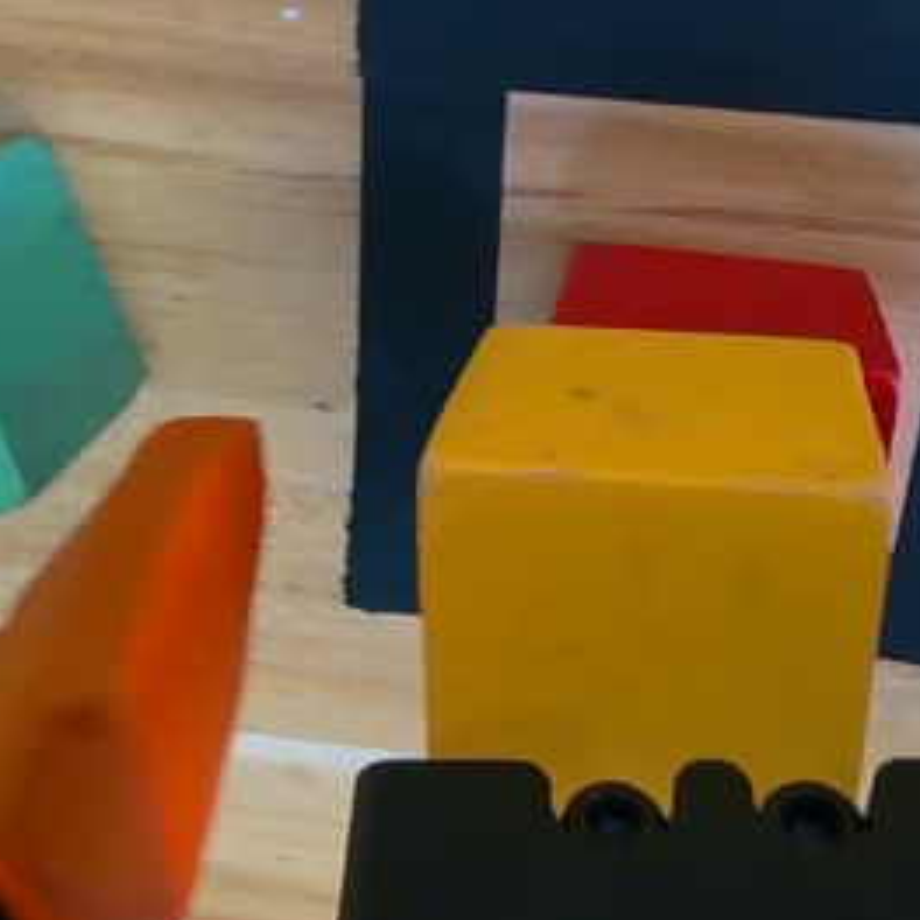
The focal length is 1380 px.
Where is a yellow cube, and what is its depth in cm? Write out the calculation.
Location: (652, 529)
Edge pixels: (421, 564), (886, 564)
Size in the image = 886 - 421 = 465 px
Physical size ≈ 4.0 cm
Depth = focal length · physical size / size in the image = 1380 · 4.0 / 465 = 11.9 cm
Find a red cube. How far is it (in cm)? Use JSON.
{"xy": [669, 288], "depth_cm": 17.5}
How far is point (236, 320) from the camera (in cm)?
20.0
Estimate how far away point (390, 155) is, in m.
0.188
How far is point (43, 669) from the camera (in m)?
0.101
